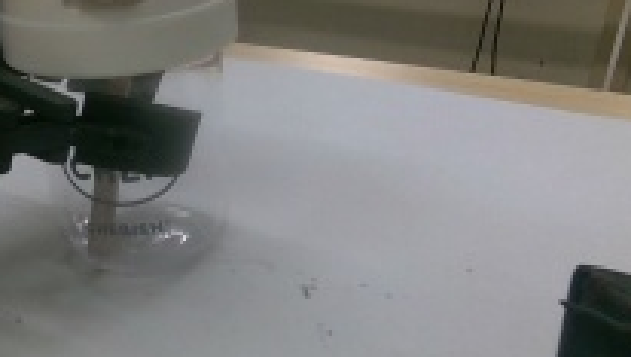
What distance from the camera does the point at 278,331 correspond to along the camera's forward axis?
22.8cm

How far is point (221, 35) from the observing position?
0.737 feet

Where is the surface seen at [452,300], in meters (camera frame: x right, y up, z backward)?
(0.048, -0.044, -0.248)

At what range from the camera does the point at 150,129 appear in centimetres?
21.0

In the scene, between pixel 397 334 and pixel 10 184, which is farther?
pixel 10 184

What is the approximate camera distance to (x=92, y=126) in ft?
0.660

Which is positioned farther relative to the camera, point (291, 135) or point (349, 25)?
point (349, 25)

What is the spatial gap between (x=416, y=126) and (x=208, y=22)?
19.2cm

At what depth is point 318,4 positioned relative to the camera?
64.18 inches

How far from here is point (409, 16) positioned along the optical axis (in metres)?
1.570

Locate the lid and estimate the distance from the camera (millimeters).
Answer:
(117,1), 199 millimeters

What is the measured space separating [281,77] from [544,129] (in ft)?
0.548

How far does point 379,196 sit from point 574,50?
1.306 meters

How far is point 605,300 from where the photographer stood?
9.2 cm

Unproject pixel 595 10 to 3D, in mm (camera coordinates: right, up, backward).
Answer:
(537, 322, -1457)

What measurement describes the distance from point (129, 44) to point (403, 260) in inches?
5.34

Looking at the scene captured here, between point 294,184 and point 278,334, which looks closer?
point 278,334

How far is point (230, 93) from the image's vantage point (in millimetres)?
436

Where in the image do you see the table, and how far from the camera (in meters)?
[403,263], 0.267 meters
